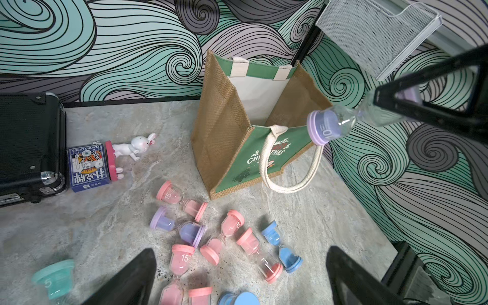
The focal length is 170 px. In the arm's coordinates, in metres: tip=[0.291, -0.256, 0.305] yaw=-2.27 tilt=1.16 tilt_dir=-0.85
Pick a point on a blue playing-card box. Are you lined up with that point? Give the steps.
Blue playing-card box: at (87, 158)
Going straight down, the gripper lands at: (187, 285)
Gap right in the image ≈ -0.243 m
Gap up in the image ≈ 0.197 m
Image right, in the arm's axes = (cos(yaw), sin(yaw)) = (cos(-2.27), sin(-2.27)) = (-0.644, -0.765)
Image up, in the arm's axes = (-sin(yaw), cos(yaw)) = (0.765, -0.644)
Move = gap right × image right + gap up × image up = -0.243 × (-0.644, -0.765) + 0.197 × (0.765, -0.644) = (0.307, 0.059) m
New position = tip + move = (0.291, -0.256) + (0.307, 0.059) = (0.598, -0.197) m
Length of the move = √(0.307² + 0.059²) = 0.313 m
Lined up (within 0.02 m)? 0.313 ≥ 0.02, so no
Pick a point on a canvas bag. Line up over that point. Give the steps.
Canvas bag: at (278, 92)
Going straight down, the gripper lands at: (187, 285)
Gap right in the image ≈ 0.147 m
Gap up in the image ≈ 0.388 m
Image right, in the arm's axes = (cos(yaw), sin(yaw)) = (cos(-2.27), sin(-2.27)) = (-0.644, -0.765)
Image up, in the arm's axes = (-sin(yaw), cos(yaw)) = (0.765, -0.644)
Move = gap right × image right + gap up × image up = 0.147 × (-0.644, -0.765) + 0.388 × (0.765, -0.644) = (0.202, -0.362) m
New position = tip + move = (0.291, -0.256) + (0.202, -0.362) = (0.493, -0.618) m
Length of the move = √(0.202² + (-0.362)²) = 0.415 m
Lined up before moving (within 0.02 m)? 0.415 ≥ 0.02, so no
